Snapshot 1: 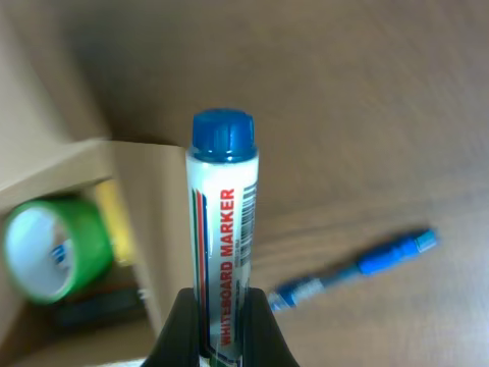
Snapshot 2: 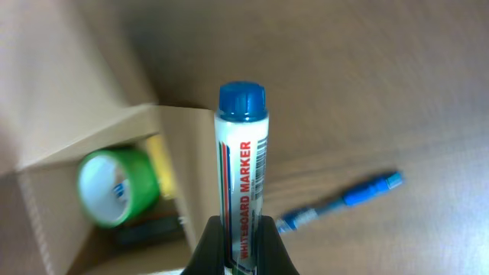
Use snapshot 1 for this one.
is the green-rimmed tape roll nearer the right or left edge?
Left.

